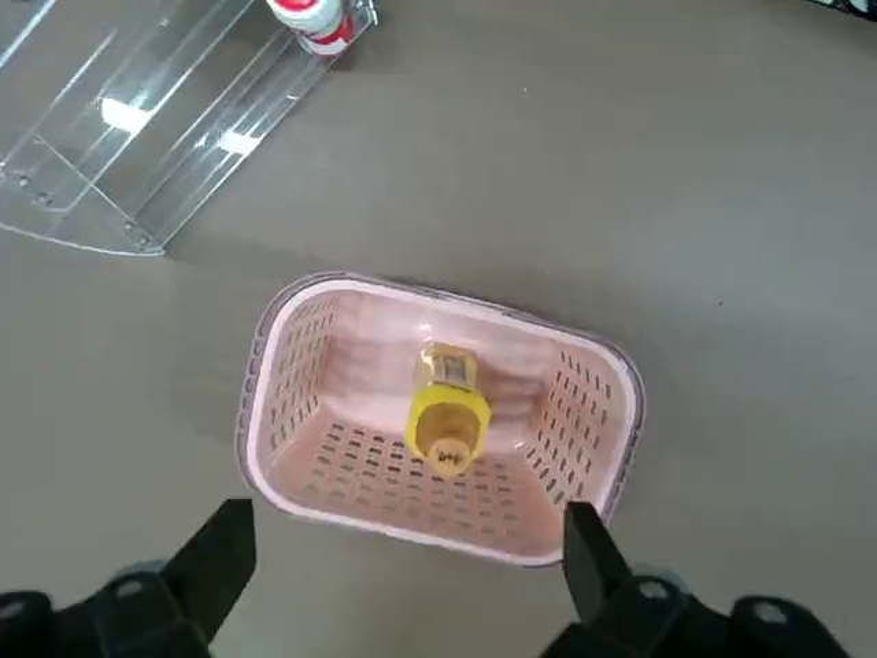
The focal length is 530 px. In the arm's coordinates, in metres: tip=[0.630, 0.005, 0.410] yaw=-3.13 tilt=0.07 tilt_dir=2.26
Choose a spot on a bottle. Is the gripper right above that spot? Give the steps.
Bottle: pixel (448, 418)
Spot straight below the gripper: (423, 316)
Error right in the image ≈ 0.019 m
Error up in the image ≈ -0.048 m
Image right, in the arm's axes = (cos(yaw), sin(yaw)) = (cos(-3.13), sin(-3.13)) = (-1.000, -0.012)
Image up, in the arm's axes = (-sin(yaw), cos(yaw)) = (0.012, -1.000)
Move = error right × image right + error up × image up = 0.019 × (-1.000, -0.012) + (-0.048) × (0.012, -1.000) = (-0.020, 0.048) m
New position = tip + move = (0.630, 0.005) + (-0.020, 0.048) = (0.610, 0.053) m
Distance to move = √((-0.020)² + 0.048²) = 0.052 m
Lined up (within 0.02 m)? 0.052 ≥ 0.02, so no
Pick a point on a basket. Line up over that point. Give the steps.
Basket: pixel (287, 413)
Spot straight below the gripper: (423, 316)
Error right in the image ≈ -0.118 m
Error up in the image ≈ -0.068 m
Image right, in the arm's axes = (cos(yaw), sin(yaw)) = (cos(-3.13), sin(-3.13)) = (-1.000, -0.012)
Image up, in the arm's axes = (-sin(yaw), cos(yaw)) = (0.012, -1.000)
Move = error right × image right + error up × image up = -0.118 × (-1.000, -0.012) + (-0.068) × (0.012, -1.000) = (0.117, 0.069) m
New position = tip + move = (0.630, 0.005) + (0.117, 0.069) = (0.747, 0.074) m
Distance to move = √(0.117² + 0.069²) = 0.136 m
Lined up already (within 0.02 m)? 0.136 ≥ 0.02, so no
